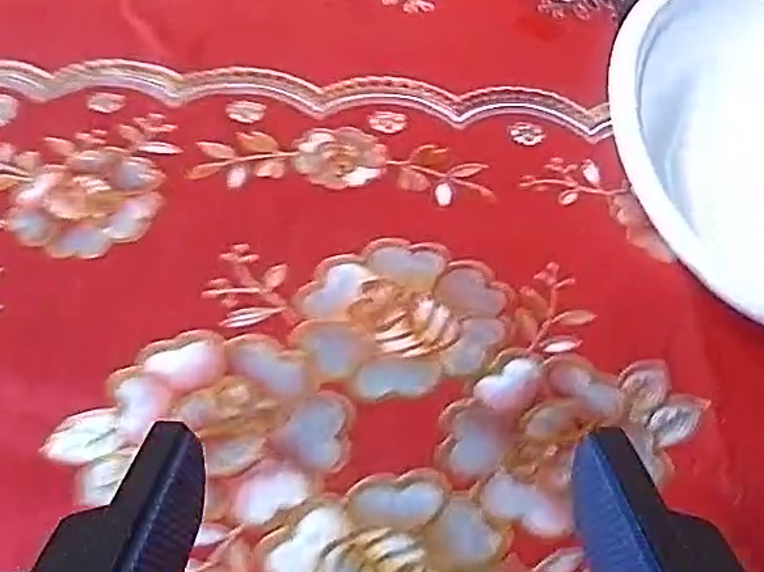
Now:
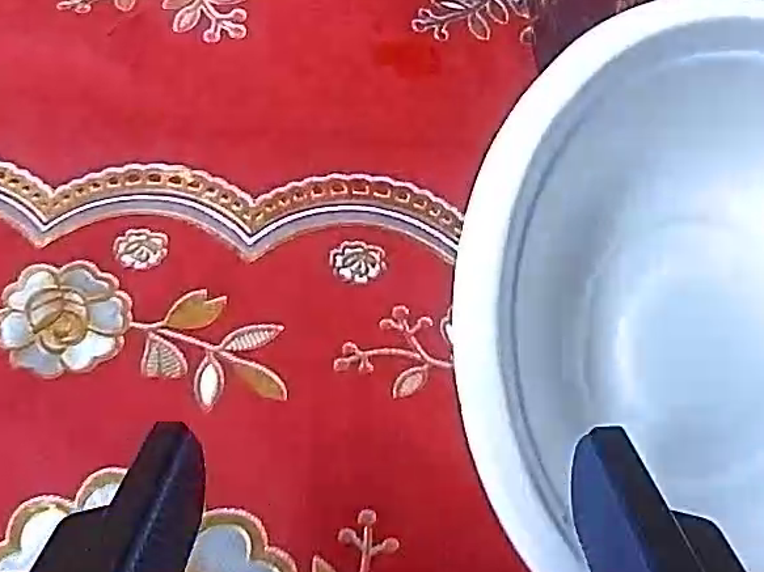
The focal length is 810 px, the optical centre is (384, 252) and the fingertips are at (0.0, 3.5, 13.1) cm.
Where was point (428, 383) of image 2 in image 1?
[579, 199]
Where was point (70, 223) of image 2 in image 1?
[336, 107]
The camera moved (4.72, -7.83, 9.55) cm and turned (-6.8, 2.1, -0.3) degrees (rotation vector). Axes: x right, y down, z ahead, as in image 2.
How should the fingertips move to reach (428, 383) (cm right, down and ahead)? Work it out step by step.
Match in image 1: (579, 199)
Lens distortion: small
Corrected for the turn = (579, 199) rotated by (6.8, -2.1, 0.3) degrees = (551, 103)
Disparity in y = 103 - 383 = -280 px
Pixels from centre = 103 - 252 = -149 px
Depth = (focal length * move down - pixels from centre * move ahead) / disparity = (810 * (-7.83) - (-149) * 9.55) / (-280) = (-6342.3 - (-1422.95)) / (-280) = -4919.35 / (-280) = 17.6 cm
Right of the camera = (x - centre x) * depth / focal length = (428 - 384) * 17.6 / 810 = 1.0 cm
Down from the camera = (y - centre y) * depth / focal length = (383 - 252) * 17.6 / 810 = 2.8 cm
Offset = (right, down, depth) - fingertips = (1.0, 2.8, 17.6) - (0.0, 3.5, 13.1) = (1.0, -0.7, 4.5) cm
Between the fingers? no
